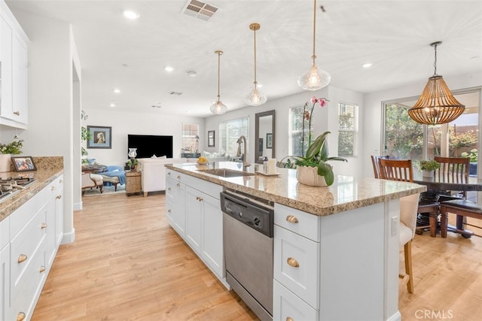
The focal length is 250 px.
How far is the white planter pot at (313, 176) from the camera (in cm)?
157.7
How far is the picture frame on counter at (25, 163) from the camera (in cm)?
247.1
